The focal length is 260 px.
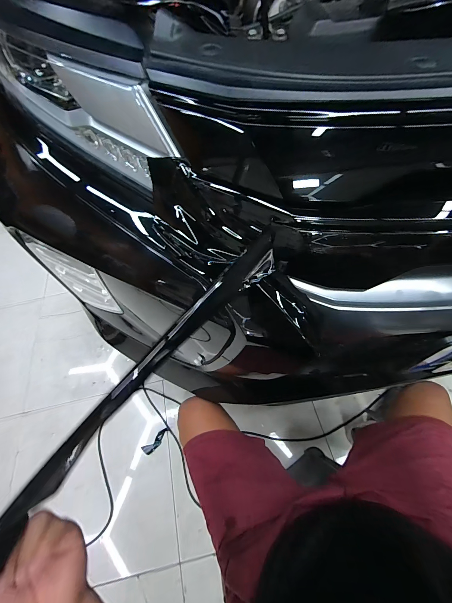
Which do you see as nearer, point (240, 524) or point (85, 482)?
point (240, 524)

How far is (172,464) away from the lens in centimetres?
99.8

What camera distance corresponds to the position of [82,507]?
933mm

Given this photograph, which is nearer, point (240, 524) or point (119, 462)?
point (240, 524)

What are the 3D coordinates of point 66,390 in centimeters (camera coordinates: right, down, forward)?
(-73.4, 41.1, 119.9)

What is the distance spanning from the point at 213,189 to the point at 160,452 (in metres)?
1.056

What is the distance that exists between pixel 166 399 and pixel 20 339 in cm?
101.5

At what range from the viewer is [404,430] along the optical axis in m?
0.551

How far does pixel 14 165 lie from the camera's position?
46.6 centimetres

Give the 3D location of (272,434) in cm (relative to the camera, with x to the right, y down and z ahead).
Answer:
(17.5, 50.7, 98.9)

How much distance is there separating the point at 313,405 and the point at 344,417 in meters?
0.119

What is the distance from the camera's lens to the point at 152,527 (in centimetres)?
91.8

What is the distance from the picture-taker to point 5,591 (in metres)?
0.236

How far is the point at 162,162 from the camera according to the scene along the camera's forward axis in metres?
0.277

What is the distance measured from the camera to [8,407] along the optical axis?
54.05 inches

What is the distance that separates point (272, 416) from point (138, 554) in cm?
64.2

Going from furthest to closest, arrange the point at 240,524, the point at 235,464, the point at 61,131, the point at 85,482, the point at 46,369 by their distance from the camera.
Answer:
the point at 46,369, the point at 85,482, the point at 235,464, the point at 240,524, the point at 61,131

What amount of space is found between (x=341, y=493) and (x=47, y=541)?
0.443m

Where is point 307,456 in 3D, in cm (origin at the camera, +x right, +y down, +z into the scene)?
(28.8, 54.7, 92.0)

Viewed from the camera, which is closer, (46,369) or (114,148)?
(114,148)

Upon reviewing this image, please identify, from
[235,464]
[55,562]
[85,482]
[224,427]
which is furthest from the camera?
[85,482]

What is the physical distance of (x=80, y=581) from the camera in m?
0.271

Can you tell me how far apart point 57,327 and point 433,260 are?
1425mm
